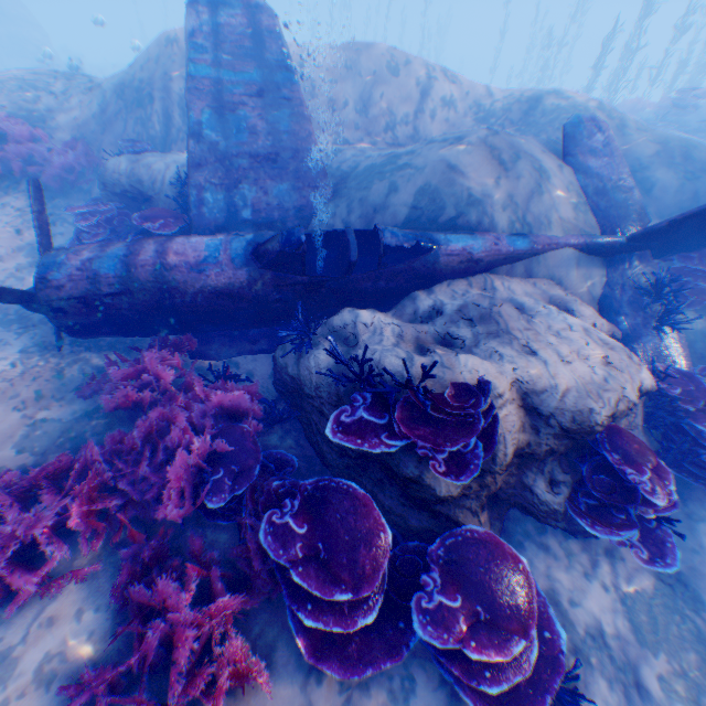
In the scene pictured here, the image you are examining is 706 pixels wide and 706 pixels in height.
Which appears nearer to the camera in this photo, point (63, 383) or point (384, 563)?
point (384, 563)

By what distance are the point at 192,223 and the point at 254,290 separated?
2.41m

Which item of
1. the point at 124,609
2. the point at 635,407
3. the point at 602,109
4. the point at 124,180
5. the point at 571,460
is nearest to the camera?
the point at 124,609

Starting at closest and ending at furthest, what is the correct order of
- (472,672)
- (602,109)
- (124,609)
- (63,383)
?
(472,672) < (124,609) < (63,383) < (602,109)

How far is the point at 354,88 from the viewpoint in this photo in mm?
8953

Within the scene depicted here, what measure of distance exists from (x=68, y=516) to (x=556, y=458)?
16.6 ft

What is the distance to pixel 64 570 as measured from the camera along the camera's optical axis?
339cm

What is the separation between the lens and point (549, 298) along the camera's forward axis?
5.06m

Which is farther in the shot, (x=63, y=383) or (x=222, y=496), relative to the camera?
(x=63, y=383)

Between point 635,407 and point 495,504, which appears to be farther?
point 635,407

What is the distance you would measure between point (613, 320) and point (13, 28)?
4811 cm

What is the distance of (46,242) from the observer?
5.47 m

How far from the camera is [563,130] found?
634cm

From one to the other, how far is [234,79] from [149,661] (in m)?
8.84

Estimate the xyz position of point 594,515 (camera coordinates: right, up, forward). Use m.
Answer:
(2.45, -1.65, 3.59)

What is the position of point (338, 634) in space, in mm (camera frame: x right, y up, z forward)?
(-132, -2495, 3125)

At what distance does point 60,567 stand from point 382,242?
499 centimetres

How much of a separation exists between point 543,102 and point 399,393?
9324 millimetres

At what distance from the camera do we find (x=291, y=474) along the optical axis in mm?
4488

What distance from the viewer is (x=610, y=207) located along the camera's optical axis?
5.95 m

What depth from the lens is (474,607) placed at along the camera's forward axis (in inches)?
121

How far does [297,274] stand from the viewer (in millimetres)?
4949

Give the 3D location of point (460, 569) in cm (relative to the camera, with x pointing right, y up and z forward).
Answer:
(99, -199, 324)
